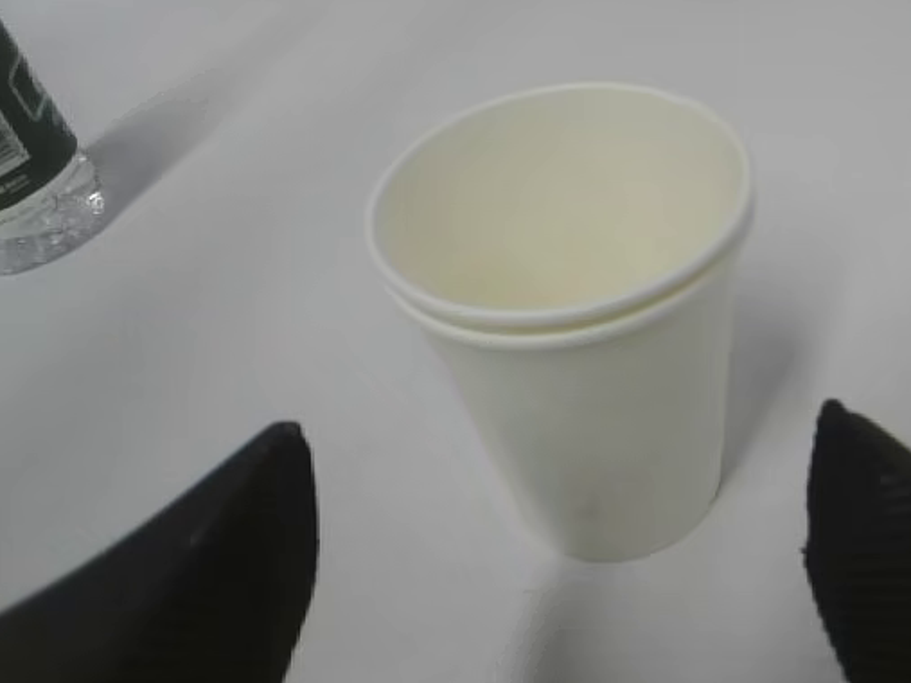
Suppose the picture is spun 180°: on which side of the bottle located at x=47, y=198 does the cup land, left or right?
left
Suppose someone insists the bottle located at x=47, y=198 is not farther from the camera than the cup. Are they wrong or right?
wrong
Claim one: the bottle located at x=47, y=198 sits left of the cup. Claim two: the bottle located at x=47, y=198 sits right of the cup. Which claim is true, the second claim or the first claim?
the first claim
